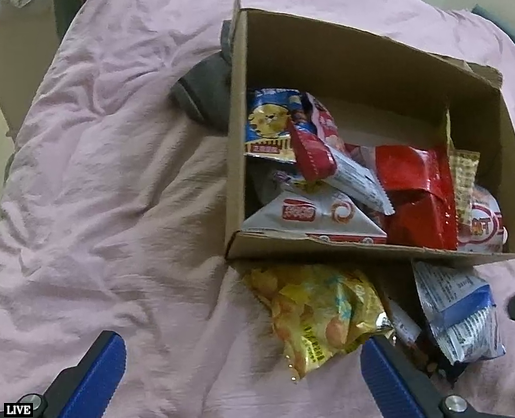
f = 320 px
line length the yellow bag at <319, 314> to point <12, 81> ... 91.1 centimetres
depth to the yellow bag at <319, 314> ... 18.5 centimetres
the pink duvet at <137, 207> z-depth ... 25.8 centimetres
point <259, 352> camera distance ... 20.0 centimetres
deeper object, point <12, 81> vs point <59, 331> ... point <12, 81>
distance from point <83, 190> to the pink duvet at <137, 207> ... 5.7 centimetres
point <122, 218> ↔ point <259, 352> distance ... 15.1 centimetres
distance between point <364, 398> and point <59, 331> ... 22.1 centimetres
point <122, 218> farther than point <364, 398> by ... 5.4 centimetres
